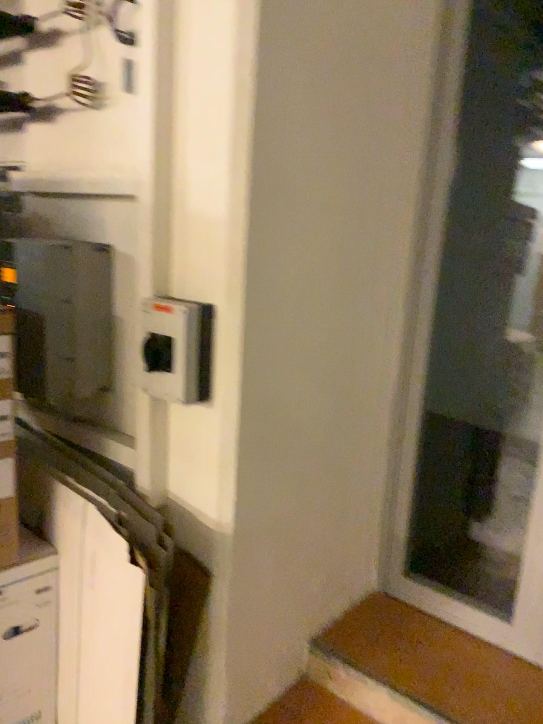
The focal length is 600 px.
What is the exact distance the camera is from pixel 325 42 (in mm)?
1395

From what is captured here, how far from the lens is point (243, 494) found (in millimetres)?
1506

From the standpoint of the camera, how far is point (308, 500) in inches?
68.0

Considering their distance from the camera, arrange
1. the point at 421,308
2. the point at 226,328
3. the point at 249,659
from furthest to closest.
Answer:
the point at 421,308 > the point at 249,659 > the point at 226,328

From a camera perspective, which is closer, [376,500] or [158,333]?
[158,333]

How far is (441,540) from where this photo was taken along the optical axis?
2457 millimetres

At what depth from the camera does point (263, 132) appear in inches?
52.2

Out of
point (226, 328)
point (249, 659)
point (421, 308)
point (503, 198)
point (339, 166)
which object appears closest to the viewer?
point (226, 328)

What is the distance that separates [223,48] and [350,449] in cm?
116

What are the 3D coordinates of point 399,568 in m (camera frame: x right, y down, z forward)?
(0.47, 0.78, 2.19)

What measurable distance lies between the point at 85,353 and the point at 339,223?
0.76 metres

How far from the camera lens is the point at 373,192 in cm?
167

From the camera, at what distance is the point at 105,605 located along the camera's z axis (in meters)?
1.43

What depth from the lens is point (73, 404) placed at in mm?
1685

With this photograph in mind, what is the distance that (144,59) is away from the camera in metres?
1.52

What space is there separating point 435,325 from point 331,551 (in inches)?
55.8

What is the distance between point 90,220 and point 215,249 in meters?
0.50

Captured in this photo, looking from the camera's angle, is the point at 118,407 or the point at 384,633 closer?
the point at 118,407

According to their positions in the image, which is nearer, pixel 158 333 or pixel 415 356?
pixel 158 333

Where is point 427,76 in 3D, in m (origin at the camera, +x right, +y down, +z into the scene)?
(0.45, -0.81, 1.75)

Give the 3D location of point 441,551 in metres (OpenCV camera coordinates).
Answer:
(0.70, 0.81, 2.46)

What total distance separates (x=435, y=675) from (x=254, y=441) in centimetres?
101

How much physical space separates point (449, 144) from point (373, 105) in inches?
16.8
